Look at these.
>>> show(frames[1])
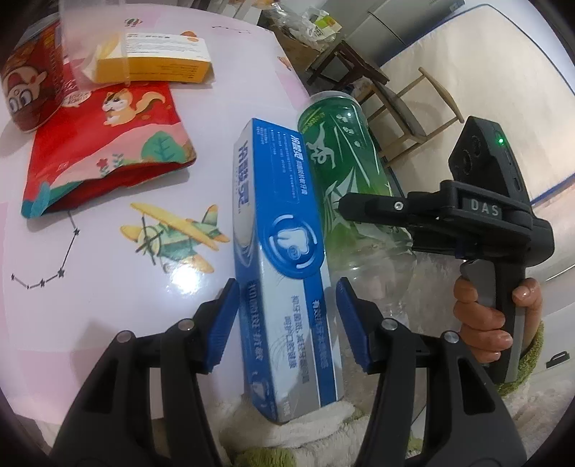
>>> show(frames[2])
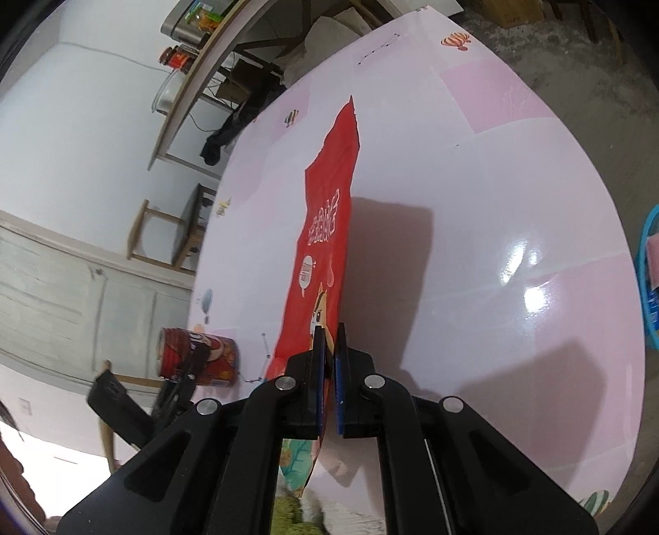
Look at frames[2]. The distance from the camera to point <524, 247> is 0.103 m.
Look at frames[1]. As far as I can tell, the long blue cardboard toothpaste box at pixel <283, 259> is 0.121 m from the camera.
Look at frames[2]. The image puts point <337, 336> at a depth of 0.106 m.
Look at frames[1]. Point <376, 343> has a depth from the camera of 0.069 m.
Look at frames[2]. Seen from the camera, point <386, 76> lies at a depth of 0.221 m.
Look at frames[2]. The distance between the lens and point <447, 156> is 0.149 m.
